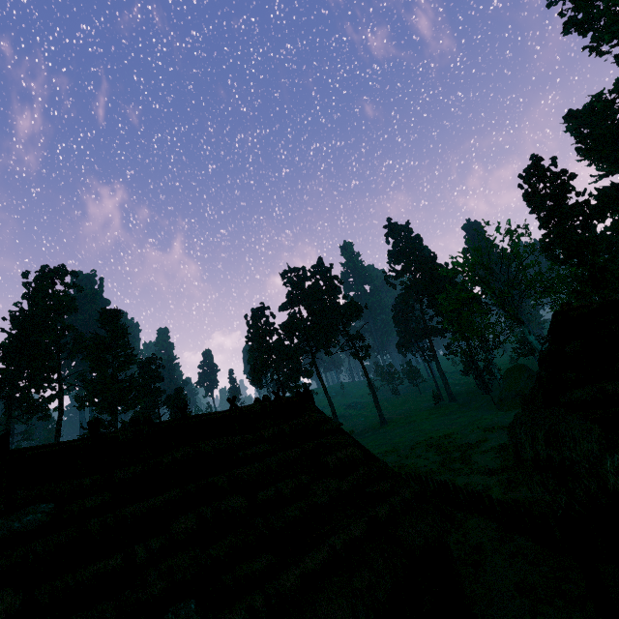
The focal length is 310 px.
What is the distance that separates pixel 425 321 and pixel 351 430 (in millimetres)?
28663

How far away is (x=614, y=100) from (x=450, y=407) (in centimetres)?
5244

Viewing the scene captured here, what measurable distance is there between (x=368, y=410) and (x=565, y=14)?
8037cm

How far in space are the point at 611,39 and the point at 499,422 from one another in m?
43.8

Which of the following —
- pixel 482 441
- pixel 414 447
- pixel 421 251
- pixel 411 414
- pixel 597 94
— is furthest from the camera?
pixel 421 251

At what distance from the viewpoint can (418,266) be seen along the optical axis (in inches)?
2512

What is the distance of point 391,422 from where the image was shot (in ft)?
194

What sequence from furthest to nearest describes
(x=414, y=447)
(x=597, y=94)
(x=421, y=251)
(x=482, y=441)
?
(x=421, y=251), (x=597, y=94), (x=414, y=447), (x=482, y=441)

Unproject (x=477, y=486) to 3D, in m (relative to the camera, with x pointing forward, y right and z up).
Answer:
(16.36, 8.87, -9.33)

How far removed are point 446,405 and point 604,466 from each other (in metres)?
61.8

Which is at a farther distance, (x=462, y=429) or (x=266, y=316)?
(x=266, y=316)

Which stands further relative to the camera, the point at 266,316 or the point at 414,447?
the point at 266,316

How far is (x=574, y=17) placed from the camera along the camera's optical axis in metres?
44.9

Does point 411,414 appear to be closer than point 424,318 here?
Yes

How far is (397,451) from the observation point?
3334cm

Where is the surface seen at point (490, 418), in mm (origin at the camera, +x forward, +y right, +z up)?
(36500, 21387, -12832)

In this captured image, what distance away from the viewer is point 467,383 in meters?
73.2

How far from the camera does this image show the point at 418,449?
1261 inches

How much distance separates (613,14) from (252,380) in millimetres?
69980

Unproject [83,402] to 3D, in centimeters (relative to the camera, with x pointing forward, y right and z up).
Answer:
(5259, -3838, -1586)

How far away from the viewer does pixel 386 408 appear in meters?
74.9

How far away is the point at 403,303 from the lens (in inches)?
2628

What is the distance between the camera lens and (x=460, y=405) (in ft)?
191
